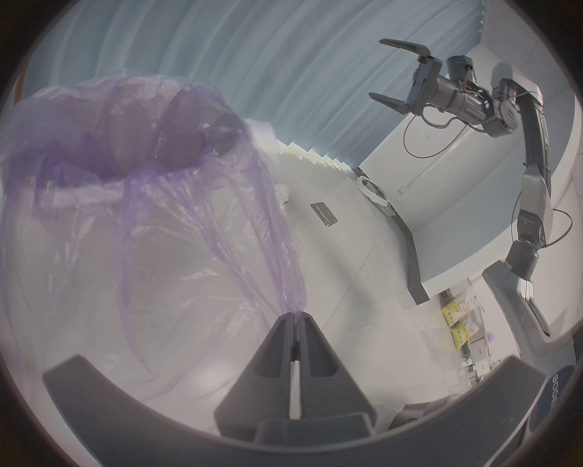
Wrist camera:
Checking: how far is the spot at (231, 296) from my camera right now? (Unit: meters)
Around 0.240 meters.
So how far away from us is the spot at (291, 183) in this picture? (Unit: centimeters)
Around 66.2 centimeters.
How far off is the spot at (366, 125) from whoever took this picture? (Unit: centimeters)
Around 105.9 centimeters.
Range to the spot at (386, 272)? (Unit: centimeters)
Around 70.9 centimeters.
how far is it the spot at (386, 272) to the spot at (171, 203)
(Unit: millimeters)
Around 879 millimeters.
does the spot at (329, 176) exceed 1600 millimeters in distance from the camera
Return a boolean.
False
